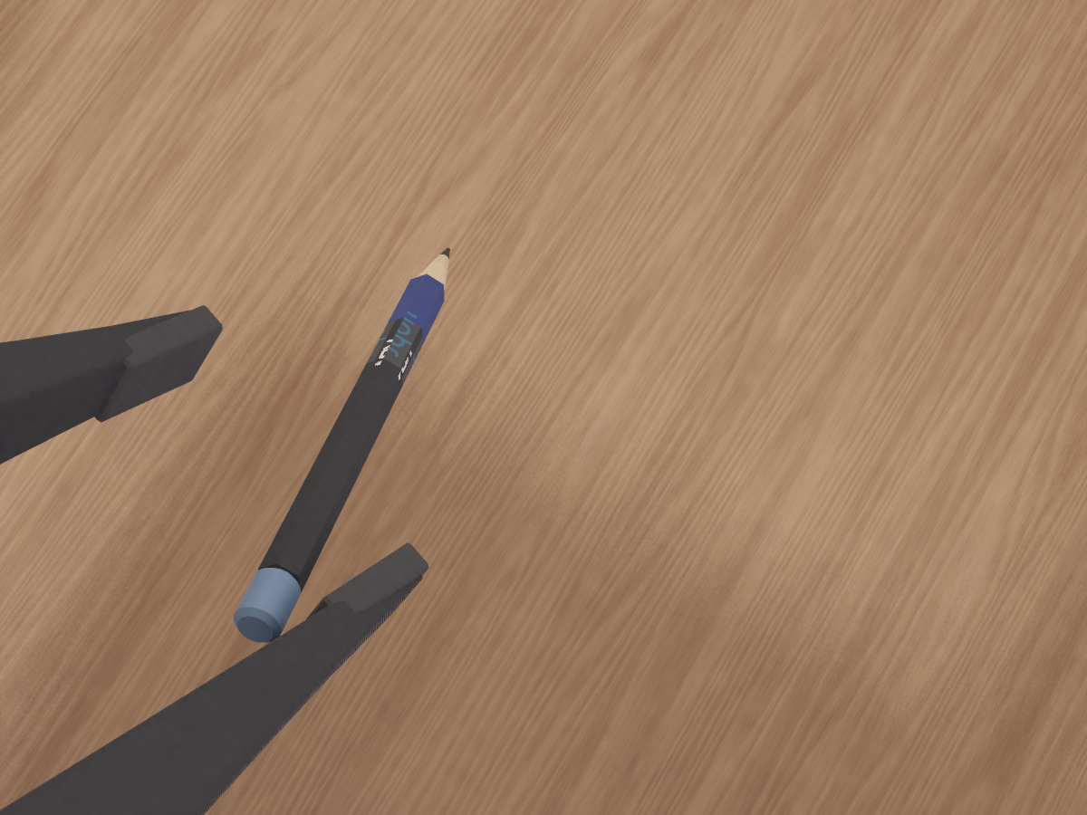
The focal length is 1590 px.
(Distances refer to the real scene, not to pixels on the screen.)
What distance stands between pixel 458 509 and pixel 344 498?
112.7 centimetres

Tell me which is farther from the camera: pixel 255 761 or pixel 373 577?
pixel 255 761

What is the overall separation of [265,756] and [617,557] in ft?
1.117

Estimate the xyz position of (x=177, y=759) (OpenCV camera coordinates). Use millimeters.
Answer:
(-48, 46, 208)

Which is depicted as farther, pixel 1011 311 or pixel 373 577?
pixel 1011 311

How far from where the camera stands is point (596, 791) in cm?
132.1

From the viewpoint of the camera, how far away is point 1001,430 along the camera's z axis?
1.409m

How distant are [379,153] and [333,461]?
125.0cm

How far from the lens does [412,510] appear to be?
1389 mm

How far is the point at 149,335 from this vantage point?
25.6cm

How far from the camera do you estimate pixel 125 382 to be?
25.4cm

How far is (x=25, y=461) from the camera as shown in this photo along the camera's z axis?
1.402m

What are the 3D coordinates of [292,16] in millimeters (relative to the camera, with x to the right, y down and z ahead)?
(-241, -375, 1527)

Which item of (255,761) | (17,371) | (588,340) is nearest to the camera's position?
(17,371)

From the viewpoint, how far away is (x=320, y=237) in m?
1.462

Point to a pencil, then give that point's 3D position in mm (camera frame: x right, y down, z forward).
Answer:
(341, 460), at (-34, 9, 267)

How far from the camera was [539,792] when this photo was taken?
4.332ft
